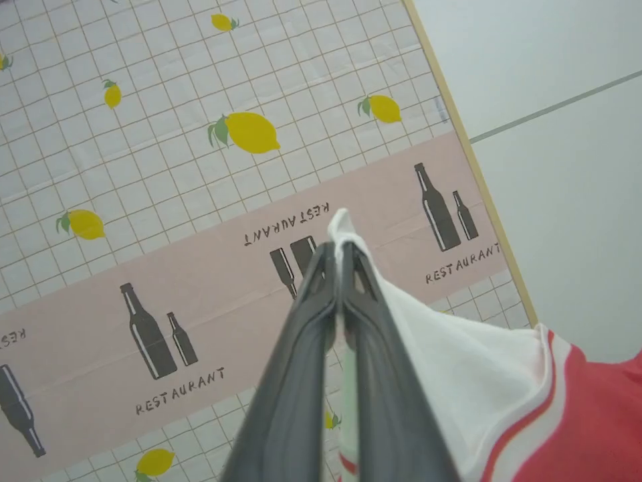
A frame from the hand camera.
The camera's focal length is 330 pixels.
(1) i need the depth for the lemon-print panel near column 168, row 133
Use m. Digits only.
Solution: 0.600
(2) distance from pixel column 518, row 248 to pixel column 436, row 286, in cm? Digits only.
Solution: 24.1
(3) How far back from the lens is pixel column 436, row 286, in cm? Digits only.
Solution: 63.2
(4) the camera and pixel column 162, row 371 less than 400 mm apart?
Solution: no
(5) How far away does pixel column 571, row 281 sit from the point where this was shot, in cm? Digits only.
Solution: 72.4
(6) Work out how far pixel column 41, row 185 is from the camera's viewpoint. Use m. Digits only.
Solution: 0.587
